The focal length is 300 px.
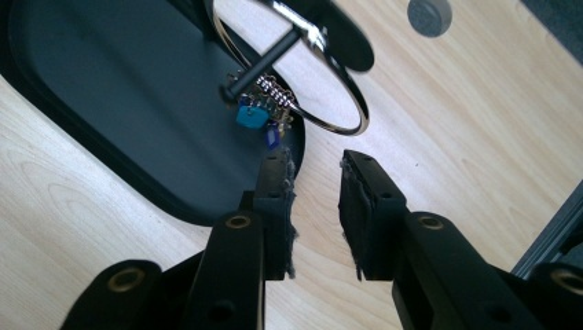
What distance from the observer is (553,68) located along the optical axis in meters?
0.331

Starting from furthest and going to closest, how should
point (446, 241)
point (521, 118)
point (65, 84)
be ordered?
point (521, 118), point (65, 84), point (446, 241)

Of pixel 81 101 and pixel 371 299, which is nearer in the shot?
pixel 81 101

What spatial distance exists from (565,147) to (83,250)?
0.510 m

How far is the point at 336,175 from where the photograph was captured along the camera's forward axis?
29.8cm

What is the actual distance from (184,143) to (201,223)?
0.251 ft

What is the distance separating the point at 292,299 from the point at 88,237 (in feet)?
0.650

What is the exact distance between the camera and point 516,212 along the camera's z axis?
0.324 meters

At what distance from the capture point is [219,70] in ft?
0.926

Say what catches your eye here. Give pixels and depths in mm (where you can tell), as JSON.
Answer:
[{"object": "ring", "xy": [344, 88]}, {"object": "small grey disc", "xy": [431, 14], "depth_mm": 314}]

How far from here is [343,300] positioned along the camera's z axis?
0.299 meters

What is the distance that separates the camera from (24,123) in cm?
26.5

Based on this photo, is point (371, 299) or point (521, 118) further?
point (521, 118)

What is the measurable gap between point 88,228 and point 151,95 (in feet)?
0.443

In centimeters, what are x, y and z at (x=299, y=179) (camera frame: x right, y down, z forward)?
(0.8, 1.4, 29.5)

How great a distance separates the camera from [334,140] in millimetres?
300

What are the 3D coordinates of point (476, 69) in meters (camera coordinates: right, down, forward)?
(0.200, -0.103, 0.320)

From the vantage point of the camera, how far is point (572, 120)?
0.334m
